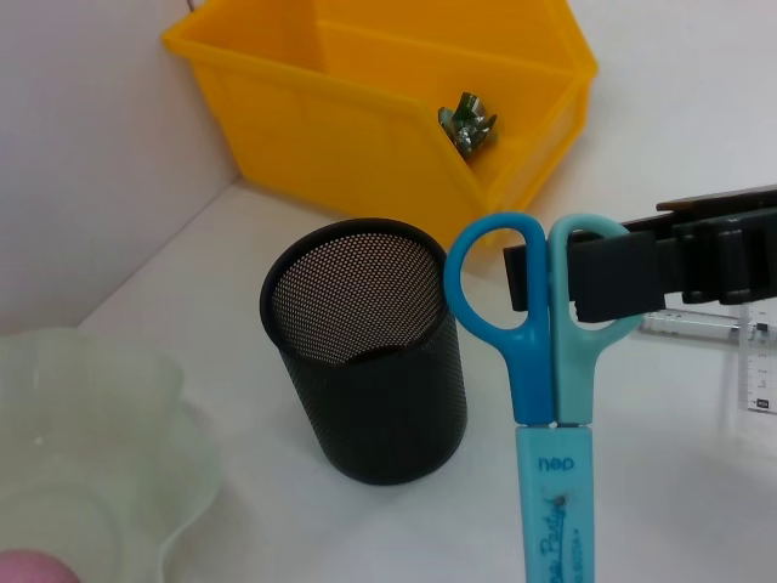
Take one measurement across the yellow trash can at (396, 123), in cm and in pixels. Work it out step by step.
Physical span ~ 22.9 cm
Edges: (220, 123), (583, 123)
Span in pixels = 583 - 220 = 363 px
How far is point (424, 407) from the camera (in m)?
0.323
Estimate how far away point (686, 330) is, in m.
0.382
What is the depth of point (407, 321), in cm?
36.5
